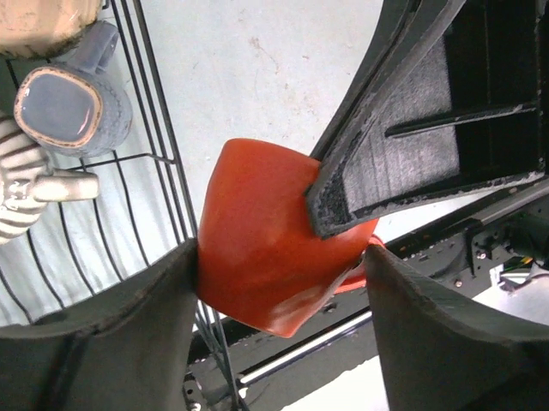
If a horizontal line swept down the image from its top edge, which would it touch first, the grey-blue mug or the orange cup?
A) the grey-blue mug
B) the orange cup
A
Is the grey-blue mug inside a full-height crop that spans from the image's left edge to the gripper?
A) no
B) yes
B
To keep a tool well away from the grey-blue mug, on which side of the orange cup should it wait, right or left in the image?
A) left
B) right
B
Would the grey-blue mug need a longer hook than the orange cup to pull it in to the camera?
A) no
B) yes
B
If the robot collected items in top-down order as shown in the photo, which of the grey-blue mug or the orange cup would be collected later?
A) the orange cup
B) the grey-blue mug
A
